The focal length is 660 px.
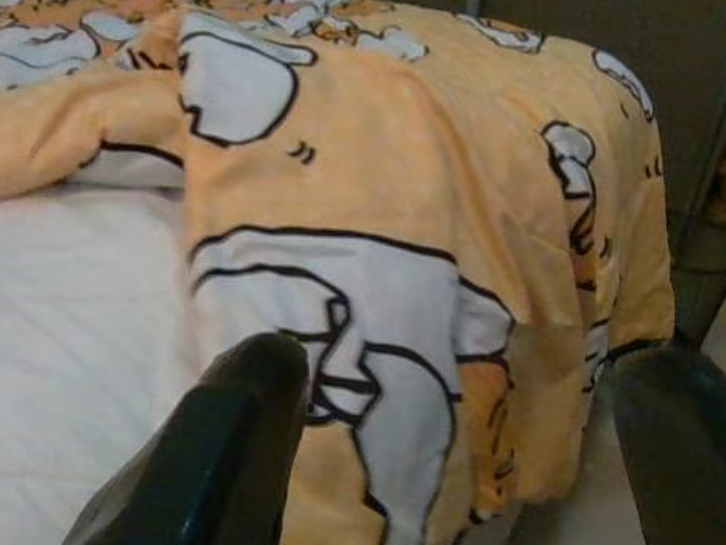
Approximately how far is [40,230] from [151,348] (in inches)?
5.30

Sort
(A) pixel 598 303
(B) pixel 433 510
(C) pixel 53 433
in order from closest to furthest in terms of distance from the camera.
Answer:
(C) pixel 53 433 < (B) pixel 433 510 < (A) pixel 598 303

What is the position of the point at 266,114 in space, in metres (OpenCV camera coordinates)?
(-0.066, -0.111, 0.477)

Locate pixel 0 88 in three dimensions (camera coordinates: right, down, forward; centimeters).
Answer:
(-32.4, -16.4, 62.5)

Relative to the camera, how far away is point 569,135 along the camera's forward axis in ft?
2.32

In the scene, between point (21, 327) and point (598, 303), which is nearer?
point (21, 327)

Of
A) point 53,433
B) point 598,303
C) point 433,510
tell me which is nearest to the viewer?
point 53,433

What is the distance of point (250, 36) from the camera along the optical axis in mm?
532

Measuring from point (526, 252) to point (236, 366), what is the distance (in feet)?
1.51

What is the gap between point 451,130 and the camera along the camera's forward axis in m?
0.52

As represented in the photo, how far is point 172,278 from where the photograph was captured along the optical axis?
1.258 ft

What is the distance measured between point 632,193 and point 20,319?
789 millimetres

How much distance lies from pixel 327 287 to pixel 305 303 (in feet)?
0.07

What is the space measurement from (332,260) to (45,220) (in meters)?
0.18

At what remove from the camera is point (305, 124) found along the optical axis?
486 mm

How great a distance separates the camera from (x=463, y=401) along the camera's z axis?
0.47 metres

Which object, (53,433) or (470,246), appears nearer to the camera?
(53,433)

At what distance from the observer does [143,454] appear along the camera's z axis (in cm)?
7.2

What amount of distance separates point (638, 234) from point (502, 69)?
324 millimetres

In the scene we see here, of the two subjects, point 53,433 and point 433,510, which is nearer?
point 53,433

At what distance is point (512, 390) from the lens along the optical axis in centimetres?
56.7

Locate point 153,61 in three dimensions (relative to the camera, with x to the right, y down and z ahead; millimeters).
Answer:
(-171, -172, 565)

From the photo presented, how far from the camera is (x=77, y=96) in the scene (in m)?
0.49
